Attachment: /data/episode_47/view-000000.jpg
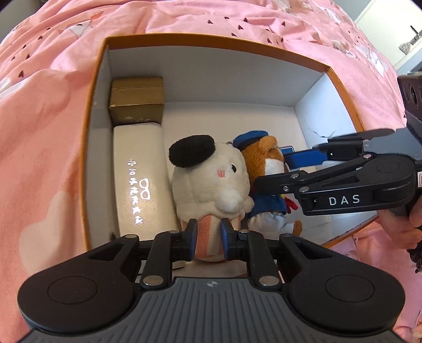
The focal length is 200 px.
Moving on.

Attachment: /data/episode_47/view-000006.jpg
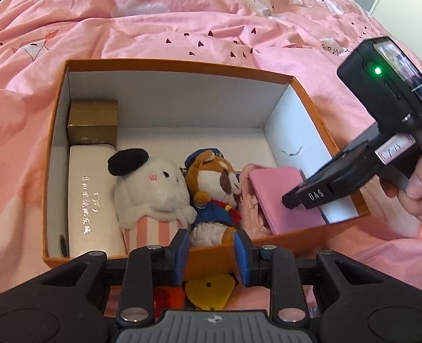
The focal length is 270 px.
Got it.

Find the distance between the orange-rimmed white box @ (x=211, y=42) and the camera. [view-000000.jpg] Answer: The orange-rimmed white box @ (x=211, y=42) sits about 175 millimetres away.
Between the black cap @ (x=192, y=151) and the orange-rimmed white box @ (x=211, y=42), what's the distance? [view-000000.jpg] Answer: It comes to 125 millimetres.
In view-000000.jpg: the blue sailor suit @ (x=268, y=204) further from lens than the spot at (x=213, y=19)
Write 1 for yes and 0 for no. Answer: 0
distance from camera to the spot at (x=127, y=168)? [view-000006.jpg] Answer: It's roughly 242 millimetres from the lens.
